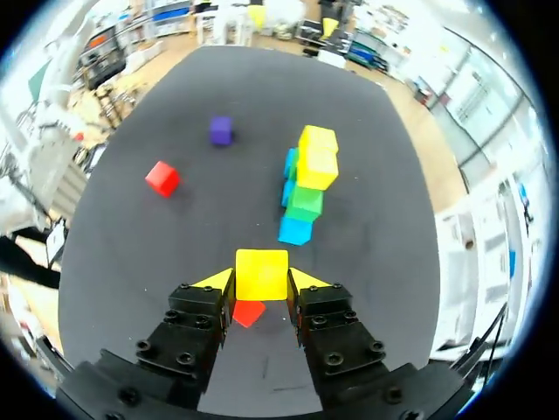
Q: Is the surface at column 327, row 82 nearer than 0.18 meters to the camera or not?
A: No
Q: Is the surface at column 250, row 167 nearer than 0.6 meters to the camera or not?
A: Yes
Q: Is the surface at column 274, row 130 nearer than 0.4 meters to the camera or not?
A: Yes
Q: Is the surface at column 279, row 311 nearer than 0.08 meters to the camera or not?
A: No
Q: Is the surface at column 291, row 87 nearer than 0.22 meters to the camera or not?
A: No
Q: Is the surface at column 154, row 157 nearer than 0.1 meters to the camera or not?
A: No
